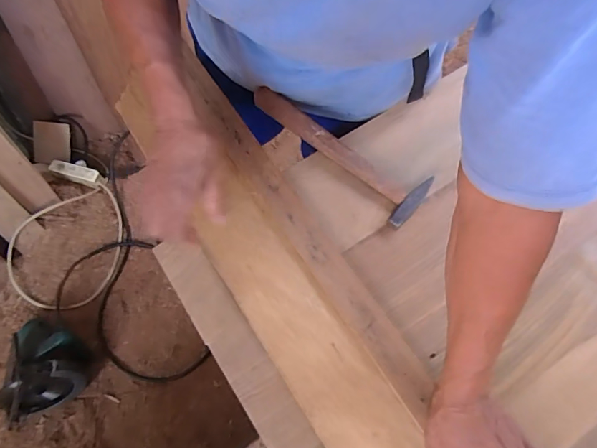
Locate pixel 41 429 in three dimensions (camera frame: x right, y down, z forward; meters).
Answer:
(-0.648, 0.518, 1.063)

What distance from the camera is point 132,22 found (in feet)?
1.438

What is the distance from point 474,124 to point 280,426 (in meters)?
0.382

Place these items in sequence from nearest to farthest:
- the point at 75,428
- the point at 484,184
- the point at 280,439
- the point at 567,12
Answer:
the point at 567,12
the point at 484,184
the point at 280,439
the point at 75,428

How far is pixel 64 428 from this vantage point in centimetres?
106.8

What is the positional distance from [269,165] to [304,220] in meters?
0.094

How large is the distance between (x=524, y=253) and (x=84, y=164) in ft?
4.205

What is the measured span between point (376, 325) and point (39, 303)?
1030 millimetres

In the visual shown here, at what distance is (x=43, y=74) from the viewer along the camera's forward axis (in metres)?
1.253

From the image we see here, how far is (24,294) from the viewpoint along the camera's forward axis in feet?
3.776

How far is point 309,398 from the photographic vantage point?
50.4 centimetres

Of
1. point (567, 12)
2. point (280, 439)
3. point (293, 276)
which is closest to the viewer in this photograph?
point (567, 12)

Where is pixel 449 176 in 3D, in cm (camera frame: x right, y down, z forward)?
(21.2, -6.7, 62.2)

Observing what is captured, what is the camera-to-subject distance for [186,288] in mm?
551

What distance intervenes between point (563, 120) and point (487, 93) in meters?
0.047

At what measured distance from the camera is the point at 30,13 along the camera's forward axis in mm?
1176

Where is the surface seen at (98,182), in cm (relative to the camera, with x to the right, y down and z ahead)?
(-60.7, -12.4, 129.5)

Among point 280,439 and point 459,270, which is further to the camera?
point 280,439

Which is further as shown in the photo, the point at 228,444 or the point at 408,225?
the point at 228,444

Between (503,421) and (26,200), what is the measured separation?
121.9 cm

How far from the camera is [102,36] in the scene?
108.3 centimetres

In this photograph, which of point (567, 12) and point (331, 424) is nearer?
point (567, 12)

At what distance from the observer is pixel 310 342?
20.79 inches
